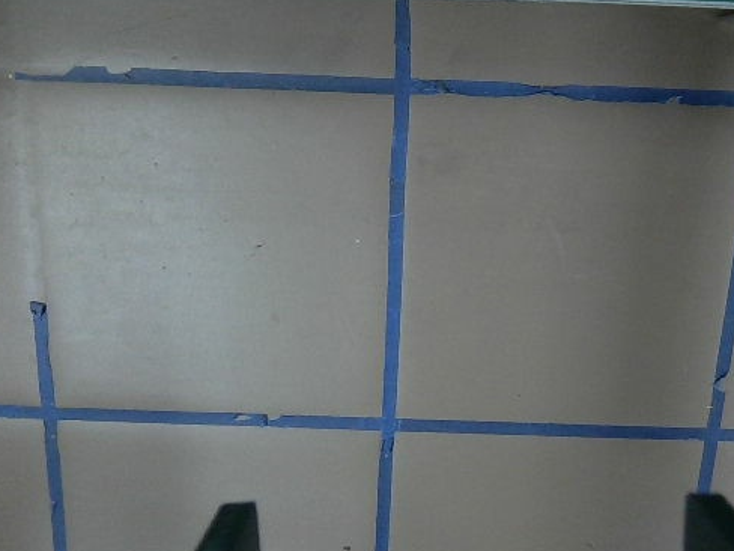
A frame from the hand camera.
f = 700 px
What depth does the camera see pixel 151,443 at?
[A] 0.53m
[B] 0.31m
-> A
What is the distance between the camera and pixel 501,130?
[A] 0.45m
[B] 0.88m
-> A
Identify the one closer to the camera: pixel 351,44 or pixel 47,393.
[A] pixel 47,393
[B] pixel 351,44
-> B
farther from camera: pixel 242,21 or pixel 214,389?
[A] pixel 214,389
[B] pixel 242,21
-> A
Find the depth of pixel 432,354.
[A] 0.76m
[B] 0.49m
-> B
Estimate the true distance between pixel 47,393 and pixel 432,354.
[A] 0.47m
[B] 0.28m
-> B
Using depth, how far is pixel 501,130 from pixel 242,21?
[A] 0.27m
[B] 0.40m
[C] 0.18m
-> C
